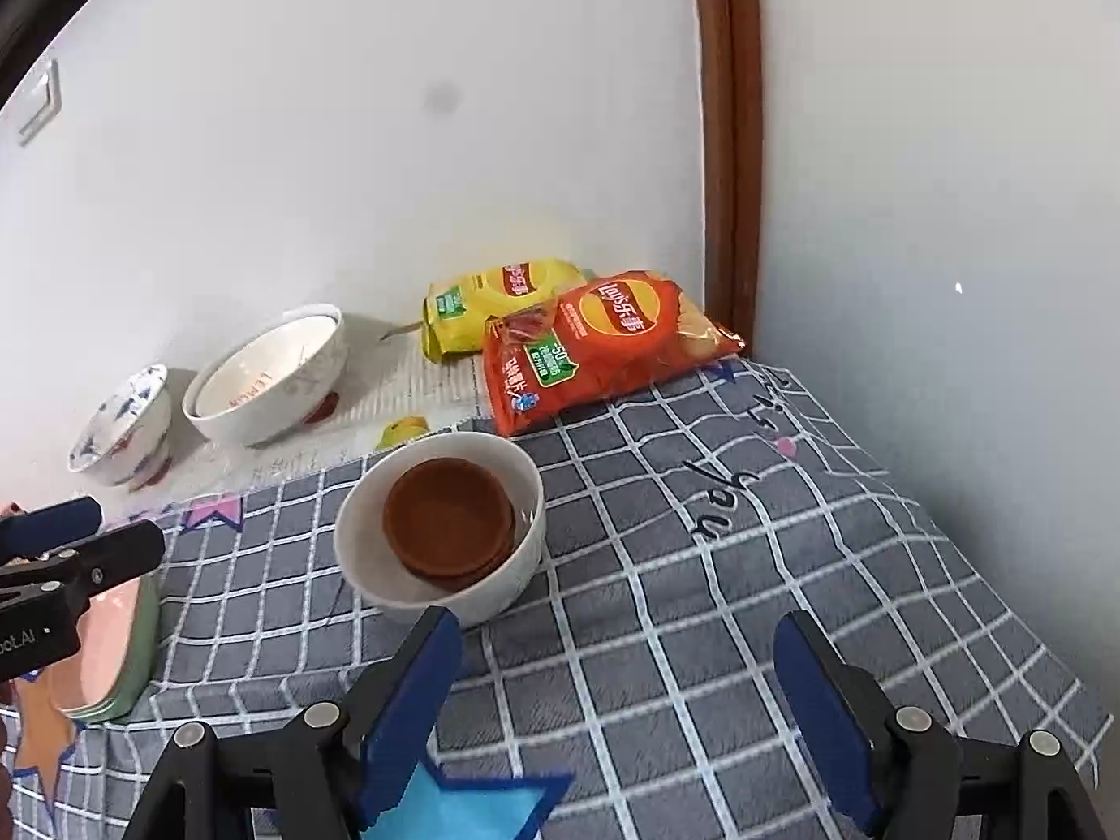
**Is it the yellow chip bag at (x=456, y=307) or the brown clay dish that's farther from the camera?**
yellow chip bag

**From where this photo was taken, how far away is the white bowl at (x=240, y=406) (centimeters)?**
33.2

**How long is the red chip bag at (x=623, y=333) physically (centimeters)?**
17.8

